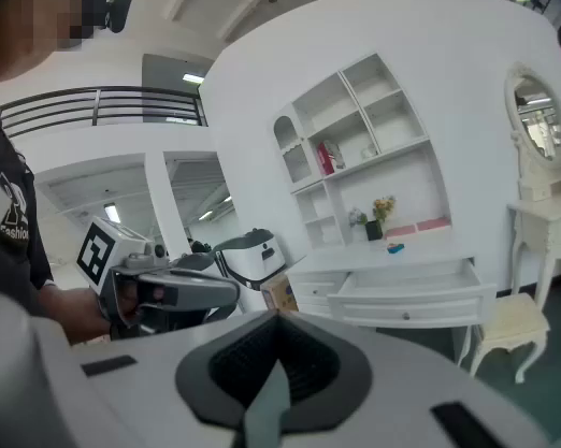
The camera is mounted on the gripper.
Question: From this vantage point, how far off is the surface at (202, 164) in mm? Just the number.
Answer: 2666

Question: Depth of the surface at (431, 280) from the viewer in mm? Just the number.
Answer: 538

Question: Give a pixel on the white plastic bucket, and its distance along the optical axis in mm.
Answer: no white plastic bucket visible

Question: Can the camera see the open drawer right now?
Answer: yep

